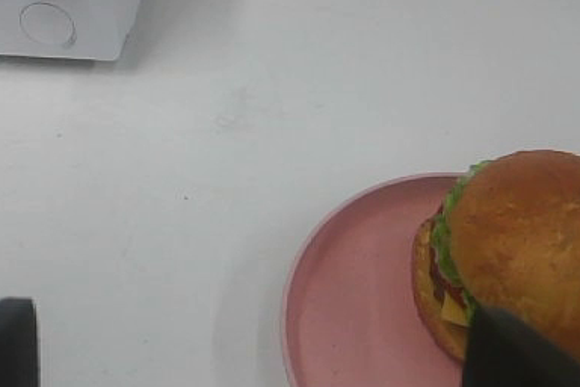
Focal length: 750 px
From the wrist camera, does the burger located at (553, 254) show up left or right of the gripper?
right
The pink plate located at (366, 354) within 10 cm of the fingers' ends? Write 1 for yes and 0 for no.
0
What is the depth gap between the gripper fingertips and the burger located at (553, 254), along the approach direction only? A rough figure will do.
approximately 0.18 m
